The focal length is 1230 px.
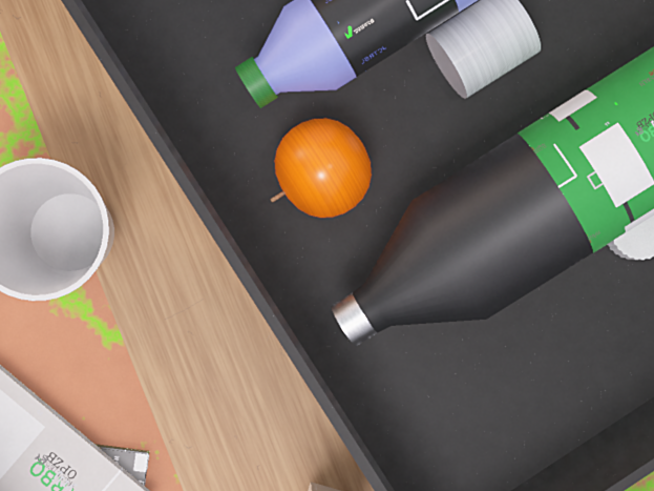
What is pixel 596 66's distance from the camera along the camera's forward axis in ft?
2.762

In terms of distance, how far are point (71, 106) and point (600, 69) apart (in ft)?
1.190

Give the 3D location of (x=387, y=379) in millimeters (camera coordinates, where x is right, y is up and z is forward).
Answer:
(42, -91, 836)

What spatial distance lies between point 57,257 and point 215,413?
0.492 feet

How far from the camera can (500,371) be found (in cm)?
83.8

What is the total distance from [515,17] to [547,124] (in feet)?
0.299

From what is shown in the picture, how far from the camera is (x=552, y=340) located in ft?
2.755

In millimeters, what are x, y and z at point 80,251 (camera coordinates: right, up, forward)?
(-166, -4, 829)

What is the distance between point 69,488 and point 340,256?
0.774 ft

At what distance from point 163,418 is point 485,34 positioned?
0.334 m

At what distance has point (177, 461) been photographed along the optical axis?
2.736 ft

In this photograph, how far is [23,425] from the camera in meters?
0.811

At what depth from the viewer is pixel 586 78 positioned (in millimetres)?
842

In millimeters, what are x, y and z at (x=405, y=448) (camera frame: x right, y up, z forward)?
(54, -139, 836)

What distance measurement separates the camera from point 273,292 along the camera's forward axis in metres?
0.834

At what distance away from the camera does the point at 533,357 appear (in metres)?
0.839

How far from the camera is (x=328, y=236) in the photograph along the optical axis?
0.835m
